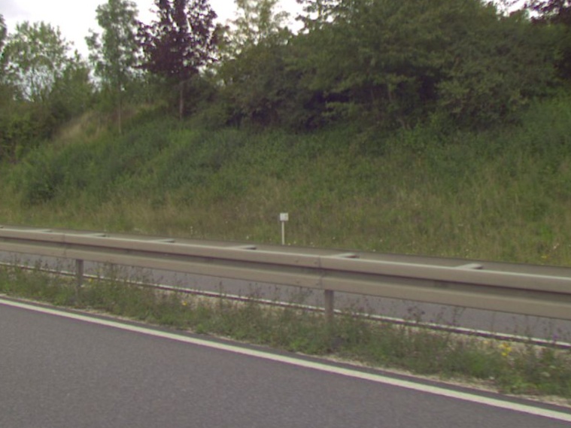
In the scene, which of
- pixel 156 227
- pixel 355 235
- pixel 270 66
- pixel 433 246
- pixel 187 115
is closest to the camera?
pixel 433 246

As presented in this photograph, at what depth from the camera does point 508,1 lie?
26386mm

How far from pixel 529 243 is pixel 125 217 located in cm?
1641

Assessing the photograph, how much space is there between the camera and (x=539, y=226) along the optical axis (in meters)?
20.0

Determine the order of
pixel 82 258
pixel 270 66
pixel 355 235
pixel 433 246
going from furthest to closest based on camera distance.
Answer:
pixel 270 66
pixel 355 235
pixel 433 246
pixel 82 258

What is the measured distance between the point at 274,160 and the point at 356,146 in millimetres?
4237

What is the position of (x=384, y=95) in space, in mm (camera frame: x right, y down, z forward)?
(3702, -4313, 28095)

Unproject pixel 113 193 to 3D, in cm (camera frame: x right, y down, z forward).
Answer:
(-747, -87, 3229)

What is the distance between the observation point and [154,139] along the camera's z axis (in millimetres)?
36069

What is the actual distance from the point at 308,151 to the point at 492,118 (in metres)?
7.22

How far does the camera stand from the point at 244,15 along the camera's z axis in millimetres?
34000

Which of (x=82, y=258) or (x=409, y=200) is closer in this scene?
(x=82, y=258)

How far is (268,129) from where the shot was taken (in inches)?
1245

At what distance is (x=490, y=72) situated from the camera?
25.0 m

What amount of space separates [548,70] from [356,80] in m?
6.35

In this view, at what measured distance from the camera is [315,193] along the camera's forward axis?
85.3ft

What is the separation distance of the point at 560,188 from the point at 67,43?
33.7 m

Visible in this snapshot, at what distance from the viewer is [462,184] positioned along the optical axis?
23.0m

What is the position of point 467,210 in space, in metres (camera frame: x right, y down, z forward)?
(5.14, -0.12, 21.69)

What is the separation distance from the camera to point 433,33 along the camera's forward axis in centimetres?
2654

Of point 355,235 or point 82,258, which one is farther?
point 355,235

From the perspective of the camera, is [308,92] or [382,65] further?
[308,92]

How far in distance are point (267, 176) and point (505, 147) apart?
9080mm
